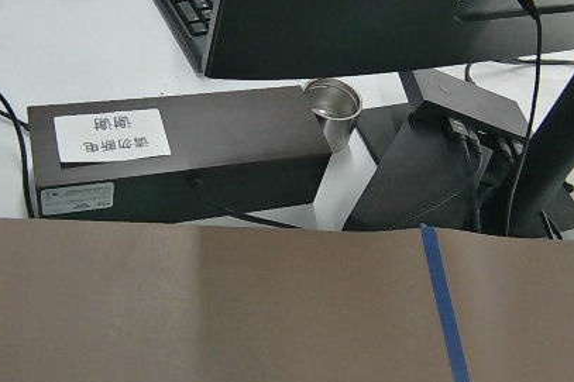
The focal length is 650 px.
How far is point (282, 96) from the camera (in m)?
0.556
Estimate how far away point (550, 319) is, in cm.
41.4
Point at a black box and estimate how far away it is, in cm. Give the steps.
Pixel: (250, 151)
Endpoints: (34, 169), (328, 146)
Apparent size = sqrt((328 - 34)^2 + (169 - 146)^2) = 295 px
Physical size: about 22.3 cm
Distance from the camera = focal length * physical size / apparent size = 650 * 22.3 / 295 = 49.1 cm
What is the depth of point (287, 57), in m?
0.451
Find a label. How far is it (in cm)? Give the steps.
Pixel: (93, 196)
Endpoints: (40, 203), (113, 194)
Apparent size = sqrt((113 - 40)^2 + (203 - 194)^2) = 74 px
Physical size: about 5.1 cm
Distance from the camera = focal length * physical size / apparent size = 650 * 5.1 / 74 = 44.8 cm
